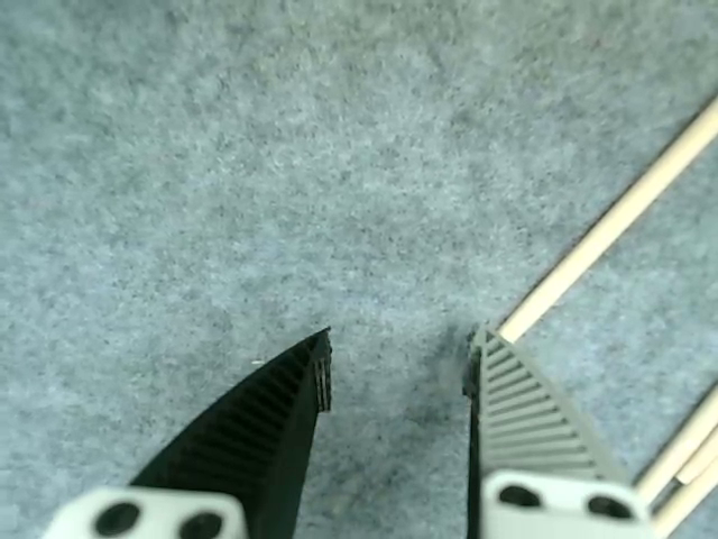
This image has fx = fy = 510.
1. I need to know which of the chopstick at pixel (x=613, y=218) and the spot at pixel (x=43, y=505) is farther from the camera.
The spot at pixel (x=43, y=505)
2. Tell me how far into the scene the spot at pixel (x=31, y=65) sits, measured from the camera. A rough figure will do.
Around 11 cm
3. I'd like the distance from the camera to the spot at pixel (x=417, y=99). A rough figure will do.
Around 11 cm
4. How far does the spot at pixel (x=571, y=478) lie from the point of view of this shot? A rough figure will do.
Around 8 cm
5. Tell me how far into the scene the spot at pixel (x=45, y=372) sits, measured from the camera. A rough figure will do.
Around 14 cm
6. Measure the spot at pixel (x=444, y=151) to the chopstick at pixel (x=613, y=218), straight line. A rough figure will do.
Around 4 cm
